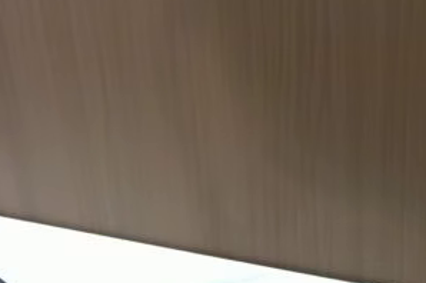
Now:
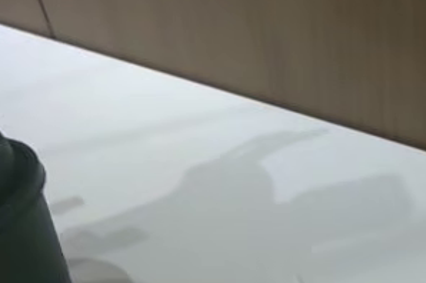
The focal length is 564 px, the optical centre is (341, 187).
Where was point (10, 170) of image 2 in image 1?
out of view
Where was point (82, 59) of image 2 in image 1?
out of view
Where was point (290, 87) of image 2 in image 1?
[225, 236]
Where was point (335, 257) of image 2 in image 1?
out of view
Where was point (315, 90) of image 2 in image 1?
[250, 237]
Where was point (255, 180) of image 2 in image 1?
out of view
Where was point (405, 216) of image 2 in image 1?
out of view
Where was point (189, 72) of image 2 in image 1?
[113, 229]
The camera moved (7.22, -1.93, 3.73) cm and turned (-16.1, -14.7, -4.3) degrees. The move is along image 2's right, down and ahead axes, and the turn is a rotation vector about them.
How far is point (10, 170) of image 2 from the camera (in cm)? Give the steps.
In image 1: out of view, so can't triangulate
Estimated depth ≈ 25.5 cm
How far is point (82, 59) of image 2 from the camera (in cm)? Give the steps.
In image 1: out of view, so can't triangulate
Estimated depth ≈ 60.0 cm
